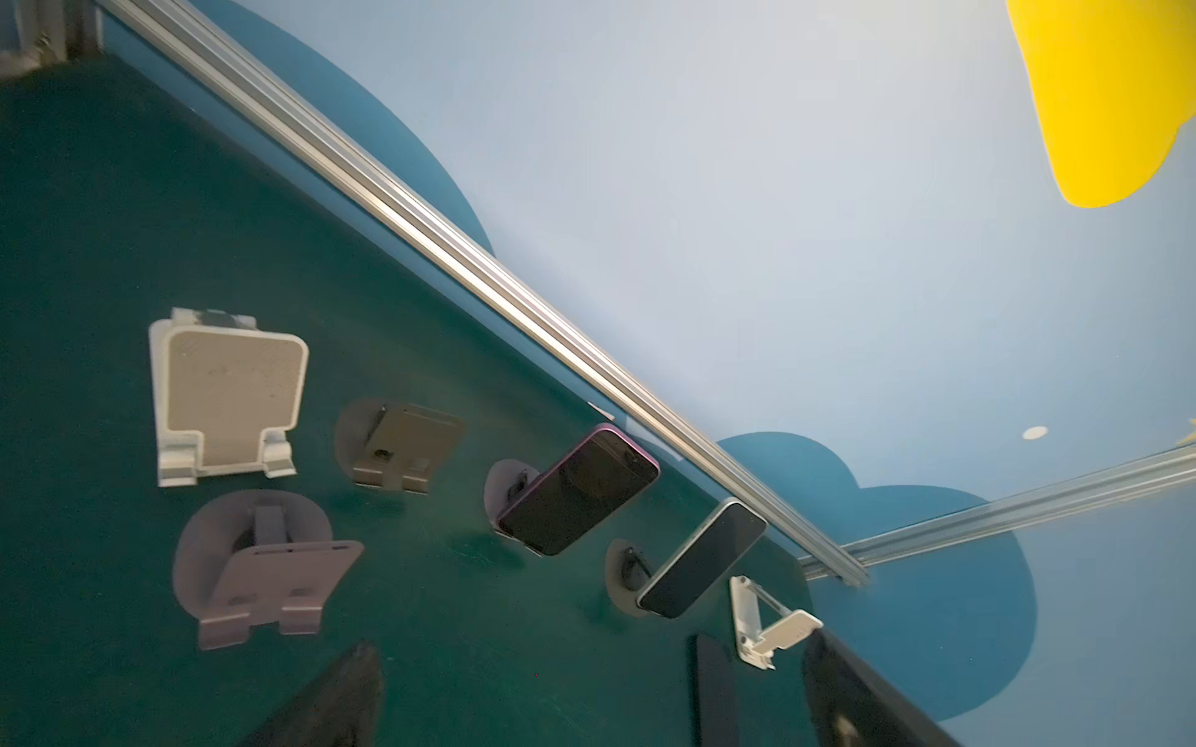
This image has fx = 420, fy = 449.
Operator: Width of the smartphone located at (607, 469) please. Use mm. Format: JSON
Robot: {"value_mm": 64}
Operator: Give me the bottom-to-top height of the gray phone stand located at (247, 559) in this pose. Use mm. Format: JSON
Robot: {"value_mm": 99}
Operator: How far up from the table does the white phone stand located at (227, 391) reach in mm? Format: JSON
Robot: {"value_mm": 93}
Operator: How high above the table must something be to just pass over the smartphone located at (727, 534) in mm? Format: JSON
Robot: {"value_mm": 156}
